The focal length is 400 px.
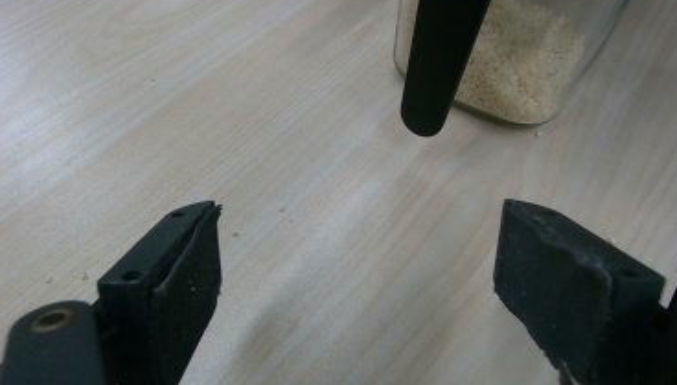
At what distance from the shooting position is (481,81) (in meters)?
0.156

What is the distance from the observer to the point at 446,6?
10.5cm

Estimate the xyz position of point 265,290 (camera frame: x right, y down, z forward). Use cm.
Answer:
(-2.4, 3.2, 12.8)

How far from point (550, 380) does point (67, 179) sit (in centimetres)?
18.0

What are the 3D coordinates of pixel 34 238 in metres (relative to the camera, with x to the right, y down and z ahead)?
(-0.109, 0.016, 0.138)

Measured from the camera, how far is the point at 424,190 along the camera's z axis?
148mm

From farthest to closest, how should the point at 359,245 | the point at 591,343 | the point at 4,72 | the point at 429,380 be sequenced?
the point at 4,72 > the point at 359,245 > the point at 429,380 > the point at 591,343

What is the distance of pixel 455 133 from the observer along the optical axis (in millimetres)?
163

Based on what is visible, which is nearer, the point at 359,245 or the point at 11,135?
the point at 359,245

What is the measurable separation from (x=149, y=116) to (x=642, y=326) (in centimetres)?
17.6

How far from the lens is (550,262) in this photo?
80 mm

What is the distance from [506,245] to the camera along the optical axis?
96 millimetres

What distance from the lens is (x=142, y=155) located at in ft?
0.519

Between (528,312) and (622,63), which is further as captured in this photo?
(622,63)

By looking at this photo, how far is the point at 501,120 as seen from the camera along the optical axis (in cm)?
16.6

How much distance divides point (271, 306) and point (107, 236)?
0.215 ft

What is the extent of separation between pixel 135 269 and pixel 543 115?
0.155 m
